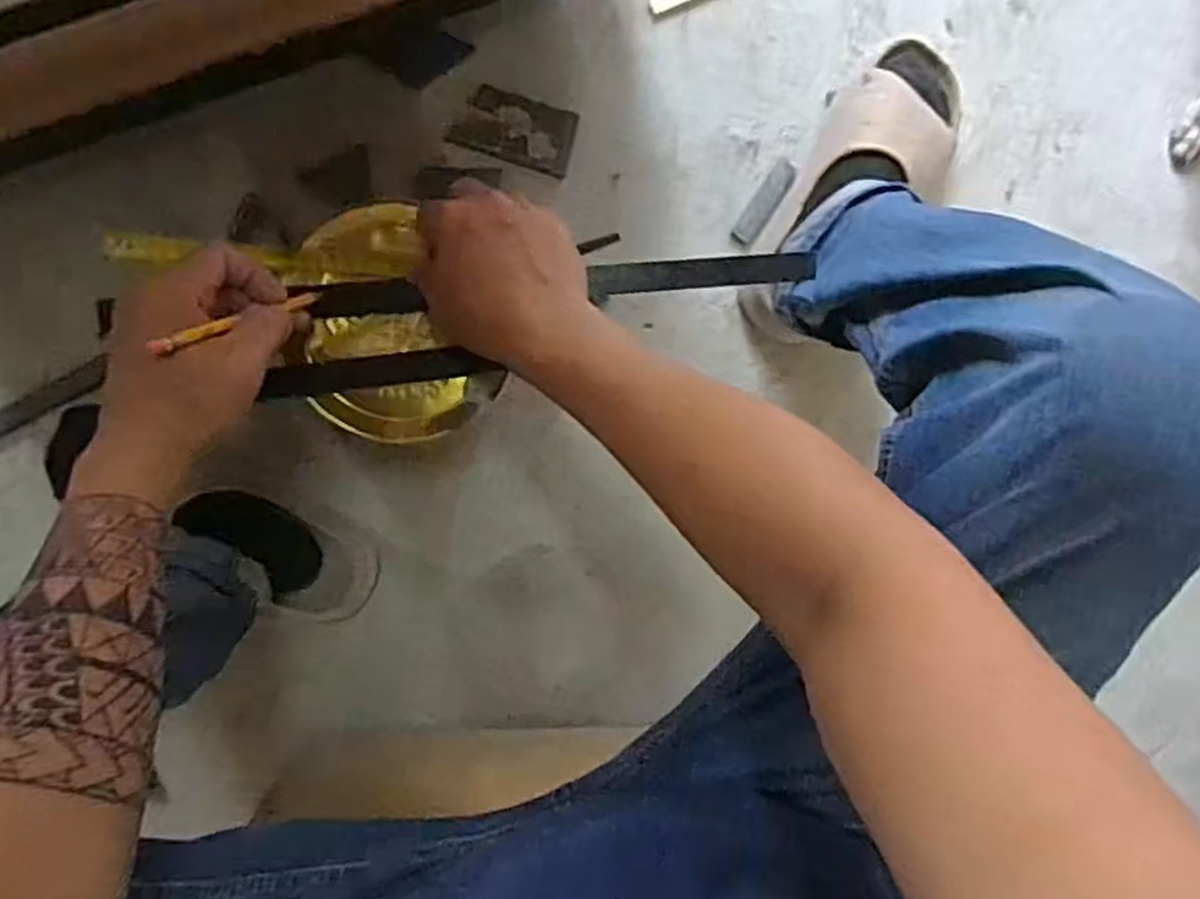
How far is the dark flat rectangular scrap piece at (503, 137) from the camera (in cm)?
75.8
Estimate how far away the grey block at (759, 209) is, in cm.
78.8
